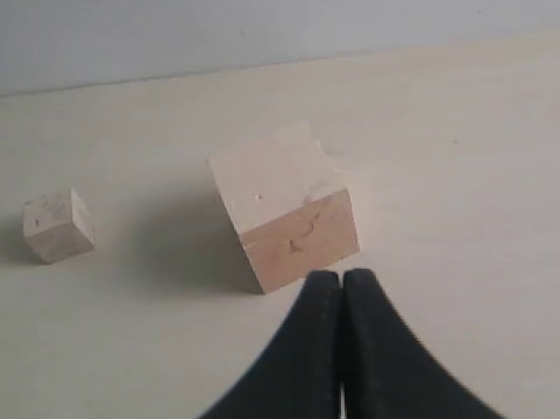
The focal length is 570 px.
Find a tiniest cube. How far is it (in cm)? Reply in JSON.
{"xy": [59, 226], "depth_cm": 45.8}
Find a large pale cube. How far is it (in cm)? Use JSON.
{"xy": [283, 204], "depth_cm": 38.5}
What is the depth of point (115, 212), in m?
0.510
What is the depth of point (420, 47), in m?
0.611
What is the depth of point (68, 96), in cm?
64.0
